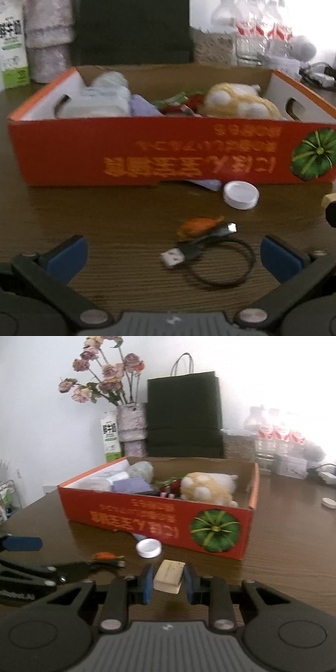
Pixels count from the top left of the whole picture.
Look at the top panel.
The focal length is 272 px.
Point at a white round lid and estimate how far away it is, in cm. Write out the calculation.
Location: (240, 195)
Edges: (222, 191), (258, 199)
Apparent size = √((258 - 222)² + (199 - 191)²) = 37 px
Real size ≈ 3.3 cm
Depth = focal length × real size / apparent size = 272 × 3.3 / 37 = 24.3 cm
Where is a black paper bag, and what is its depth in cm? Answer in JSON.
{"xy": [137, 3], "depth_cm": 52.7}
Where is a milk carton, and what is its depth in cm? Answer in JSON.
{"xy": [11, 43], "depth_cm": 53.7}
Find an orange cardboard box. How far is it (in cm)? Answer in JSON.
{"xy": [176, 159], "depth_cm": 23.6}
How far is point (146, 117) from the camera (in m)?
0.210
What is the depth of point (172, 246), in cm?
19.7
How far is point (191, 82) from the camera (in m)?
0.422
